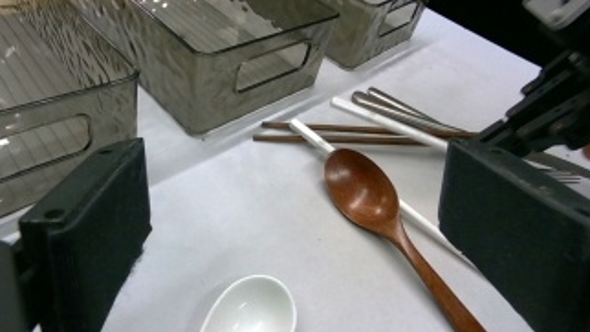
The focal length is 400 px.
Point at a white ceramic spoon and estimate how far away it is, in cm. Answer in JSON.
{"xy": [246, 316], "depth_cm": 20.6}
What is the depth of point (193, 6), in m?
0.47
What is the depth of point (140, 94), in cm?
33.8
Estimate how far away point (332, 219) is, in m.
0.28
